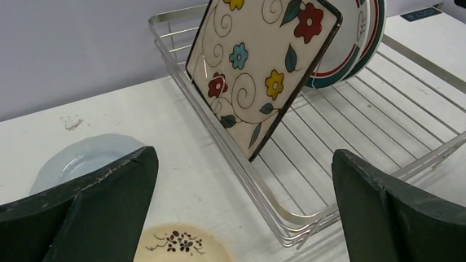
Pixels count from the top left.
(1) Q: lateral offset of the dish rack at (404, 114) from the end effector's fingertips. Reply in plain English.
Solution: Lining my fingers up with the dish rack at (404, 114) takes a sideways move of 9.7 inches right.
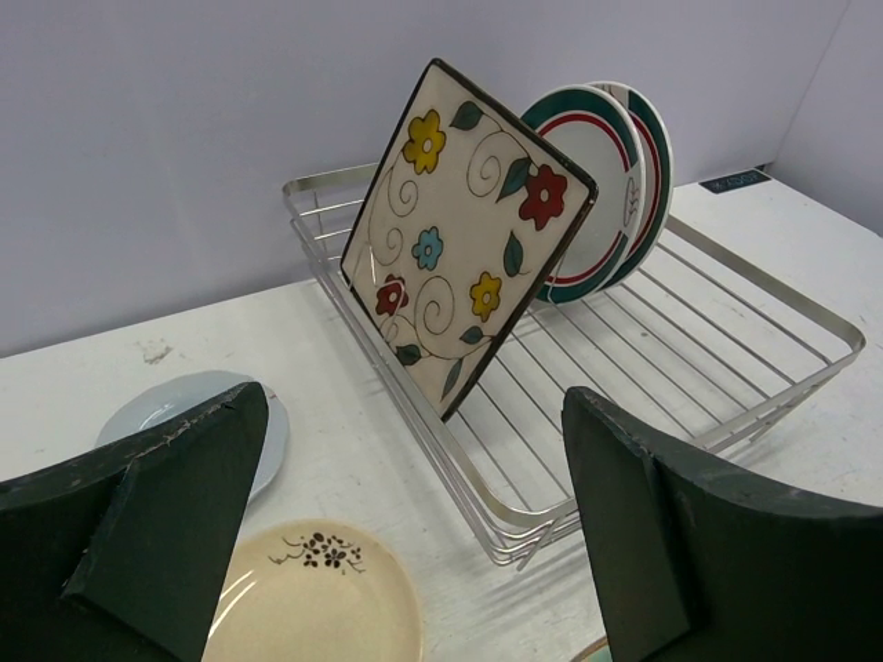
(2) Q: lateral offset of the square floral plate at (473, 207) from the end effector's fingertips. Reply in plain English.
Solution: Lining my fingers up with the square floral plate at (473, 207) takes a sideways move of 1.4 inches right.
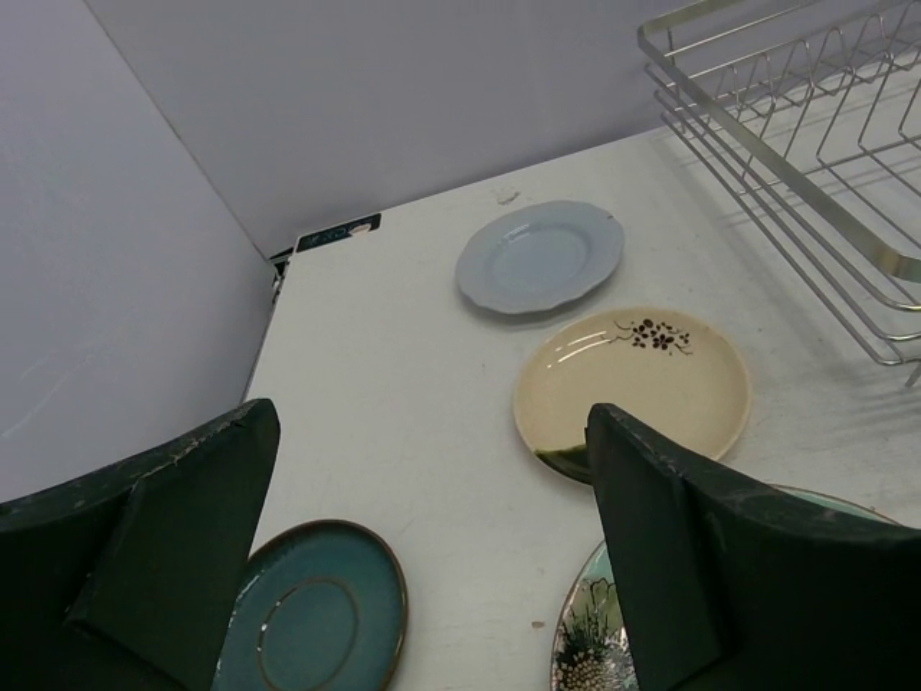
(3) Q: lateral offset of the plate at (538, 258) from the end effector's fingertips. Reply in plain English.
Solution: Lining my fingers up with the plate at (538, 258) takes a sideways move of 3.3 inches right.
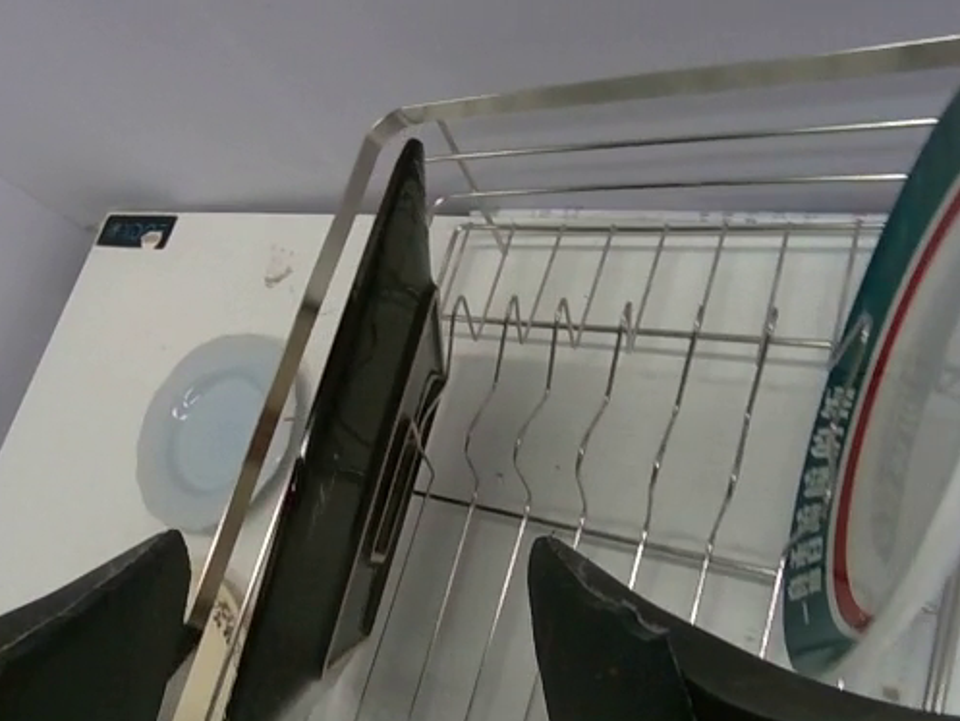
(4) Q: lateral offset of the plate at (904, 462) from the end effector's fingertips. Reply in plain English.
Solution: Lining my fingers up with the plate at (904, 462) takes a sideways move of 7.2 inches right.
